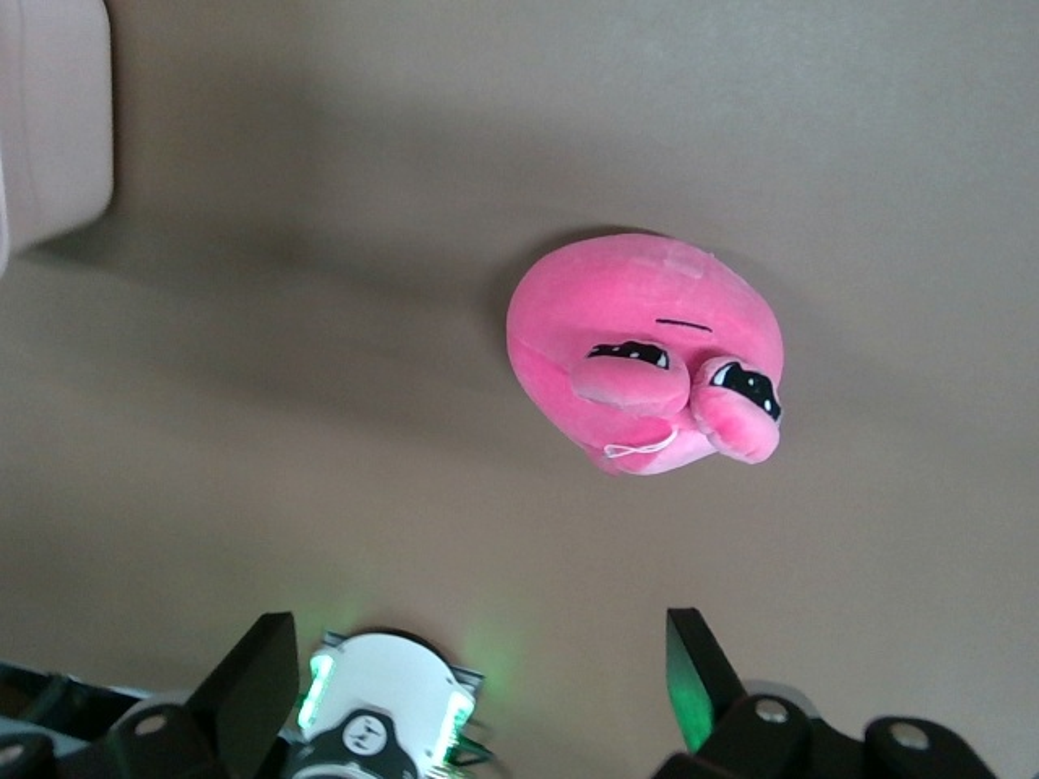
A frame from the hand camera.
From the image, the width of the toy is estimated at 17.8 cm.
